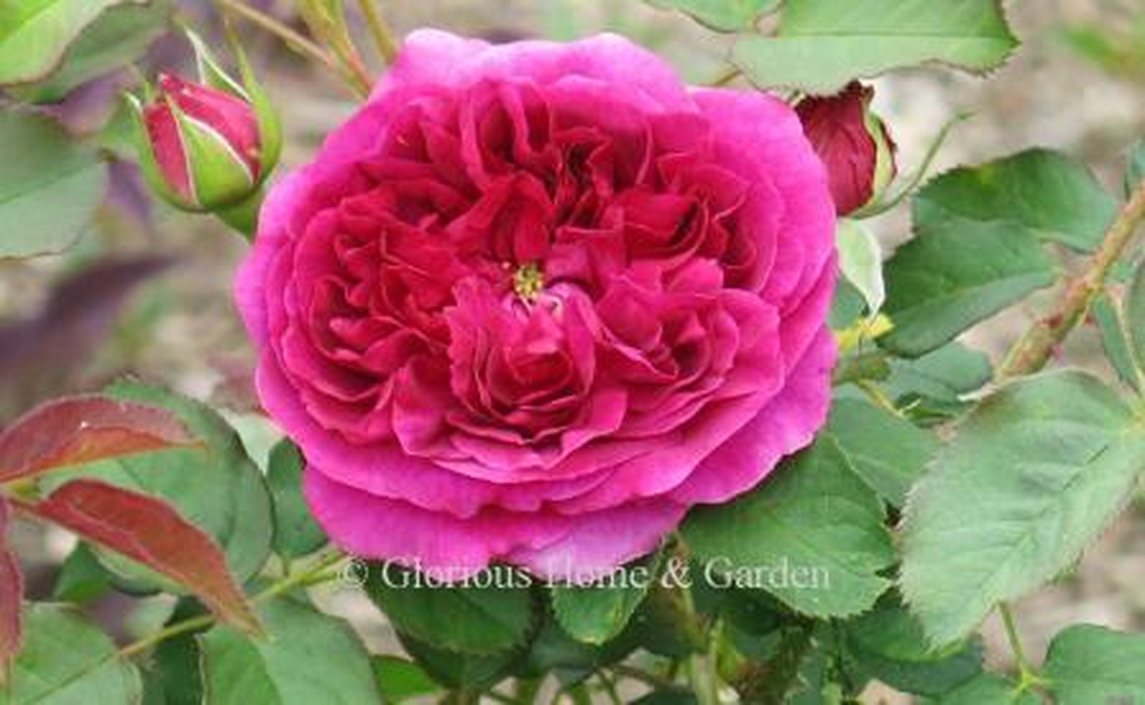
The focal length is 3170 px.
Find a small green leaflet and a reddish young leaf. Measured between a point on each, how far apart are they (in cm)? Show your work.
Small green leaflet: at (801, 535), depth: about 49.6 cm
Reddish young leaf: at (149, 542), depth: about 47.9 cm
Difference in the image plane: about 10.0 cm
Depth difference = 49.6 - 47.9 = 1.7 cm
Distance = sqrt(difference in the image plane^2 + depth difference^2) = sqrt(10.0^2 + 1.7^2) = 10.1 cm
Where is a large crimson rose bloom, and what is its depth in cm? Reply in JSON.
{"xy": [540, 307], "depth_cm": 49.9}
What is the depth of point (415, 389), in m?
0.492
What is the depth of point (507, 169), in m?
0.500
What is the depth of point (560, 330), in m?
0.492
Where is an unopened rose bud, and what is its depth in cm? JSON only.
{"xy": [208, 139], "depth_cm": 51.2}
